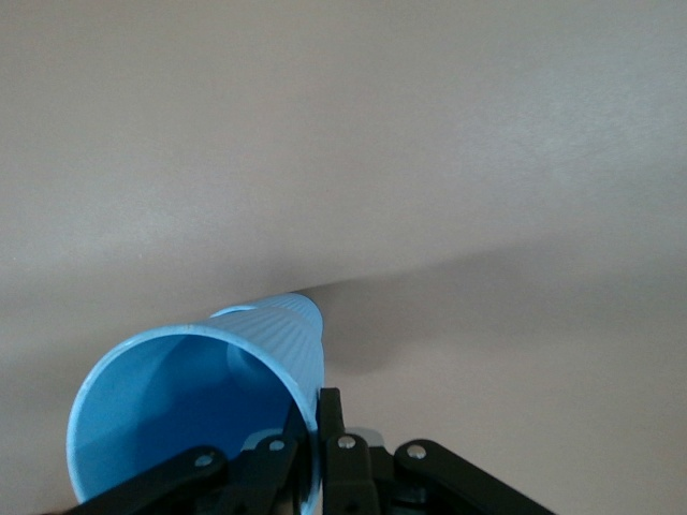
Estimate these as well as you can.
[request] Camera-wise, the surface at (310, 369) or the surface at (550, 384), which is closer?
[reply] surface at (310, 369)
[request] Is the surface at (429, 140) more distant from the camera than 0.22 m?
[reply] Yes
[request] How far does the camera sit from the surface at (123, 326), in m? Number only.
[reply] 0.394
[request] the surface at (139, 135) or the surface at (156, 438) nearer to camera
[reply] surface at (156, 438)
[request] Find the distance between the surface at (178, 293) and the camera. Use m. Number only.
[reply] 0.381
